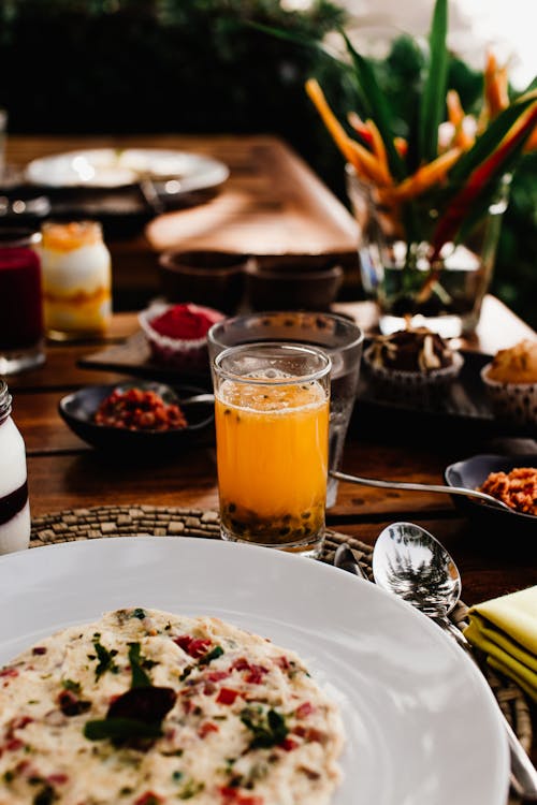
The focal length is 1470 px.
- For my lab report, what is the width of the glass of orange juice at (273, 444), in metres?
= 0.062
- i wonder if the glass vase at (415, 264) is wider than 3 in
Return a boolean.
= true
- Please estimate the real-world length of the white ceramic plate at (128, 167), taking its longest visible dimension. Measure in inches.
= 9.9
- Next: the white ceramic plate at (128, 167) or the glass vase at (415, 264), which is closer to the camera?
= glass vase
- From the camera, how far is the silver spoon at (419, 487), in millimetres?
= 865
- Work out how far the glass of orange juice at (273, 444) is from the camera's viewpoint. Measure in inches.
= 32.8
